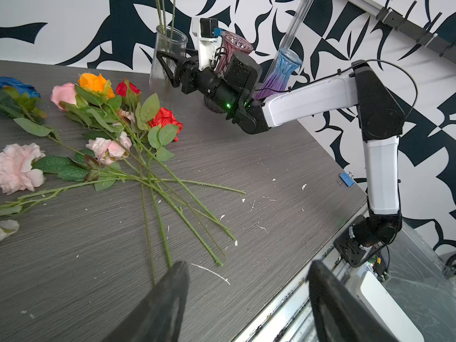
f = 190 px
[request] If the arm must stay on the far side of the peach rose seen at (107,148) from the frilly pink bloom seen at (20,178), which side of the peach rose seen at (107,148) should it be on, left or right?
[reply] right
[request] To tow the frilly pink bloom seen at (20,178) further from the centre of the photo, which side of it should the rope be tied to, right or left?
[reply] left
[request] Suppose the frilly pink bloom seen at (20,178) and the red bloom seen at (164,118) were shifted, keeping their distances from the camera, so it looked straight through both. Which would be at the back, the frilly pink bloom seen at (20,178) or the red bloom seen at (164,118)?
[reply] the red bloom
[request] Suppose the red bloom seen at (164,118) were carried across to the other side of the gripper. Would the gripper then be to the right of it, as the camera sees it?
[reply] no
